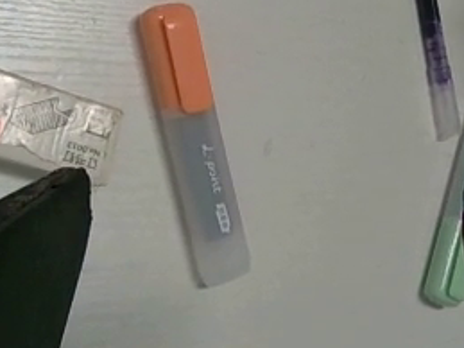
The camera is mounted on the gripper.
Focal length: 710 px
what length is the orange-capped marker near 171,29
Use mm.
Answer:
118
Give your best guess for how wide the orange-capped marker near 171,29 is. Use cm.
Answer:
2.2
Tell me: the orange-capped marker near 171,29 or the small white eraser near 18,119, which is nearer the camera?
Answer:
small white eraser
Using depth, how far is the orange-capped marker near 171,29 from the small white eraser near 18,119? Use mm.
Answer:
71
